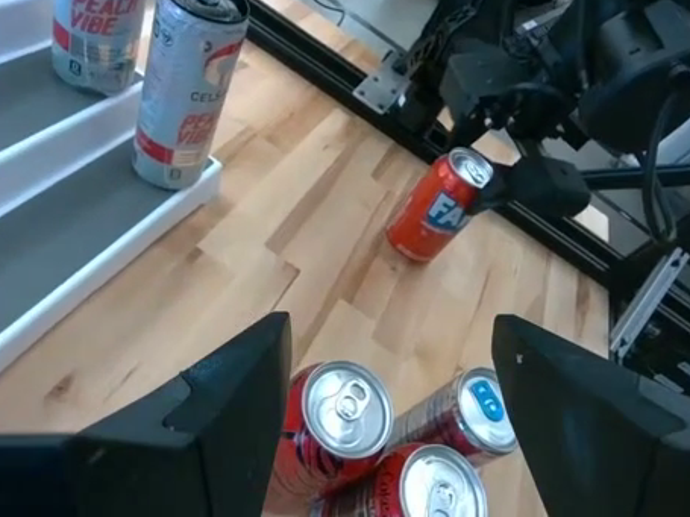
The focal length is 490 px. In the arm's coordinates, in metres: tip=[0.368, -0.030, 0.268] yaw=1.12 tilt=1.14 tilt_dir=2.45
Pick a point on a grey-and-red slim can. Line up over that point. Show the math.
Grey-and-red slim can: pixel (200, 23)
Where the gripper would land: below the picture
Error right in the picture ≈ -0.073 m
Error up in the picture ≈ 0.239 m
Picture right, in the arm's axes = (cos(yaw), sin(yaw)) = (cos(1.12), sin(1.12)) = (0.436, 0.900)
Picture up, in the arm's axes = (-sin(yaw), cos(yaw)) = (-0.900, 0.436)
Move = error right * picture right + error up * picture up = -0.073 * (0.436, 0.900) + 0.239 * (-0.900, 0.436) = (-0.247, 0.039) m
Goal = tip + move = (0.368, -0.030) + (-0.247, 0.039) = (0.121, 0.009) m
Distance to move = sqrt((-0.247)^2 + 0.039^2) = 0.250 m
Lined up already (within 0.02 m)? 0.250 >= 0.02, so no
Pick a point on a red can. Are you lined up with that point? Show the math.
Red can: pixel (429, 220)
Where the gripper would land: below the picture
Error right in the picture ≈ 0.171 m
Error up in the picture ≈ 0.280 m
Picture right, in the arm's axes = (cos(yaw), sin(yaw)) = (cos(1.12), sin(1.12)) = (0.436, 0.900)
Picture up, in the arm's axes = (-sin(yaw), cos(yaw)) = (-0.900, 0.436)
Move = error right * picture right + error up * picture up = 0.171 * (0.436, 0.900) + 0.280 * (-0.900, 0.436) = (-0.177, 0.276) m
Goal = tip + move = (0.368, -0.030) + (-0.177, 0.276) = (0.191, 0.246) m
Distance to move = sqrt((-0.177)^2 + 0.276^2) = 0.328 m
Lined up (within 0.02 m)? 0.328 >= 0.02, so no
